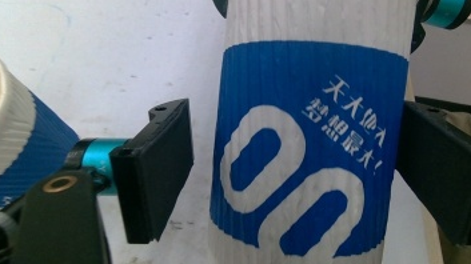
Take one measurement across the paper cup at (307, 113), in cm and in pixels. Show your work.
Physical span ~ 5.2 cm
Edges: (219, 107), (400, 120)
Span in pixels = sqrt((400 - 219)**2 + (120 - 107)**2) = 181 px
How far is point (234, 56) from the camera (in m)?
0.082
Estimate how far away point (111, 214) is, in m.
0.190
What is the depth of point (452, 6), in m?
0.109
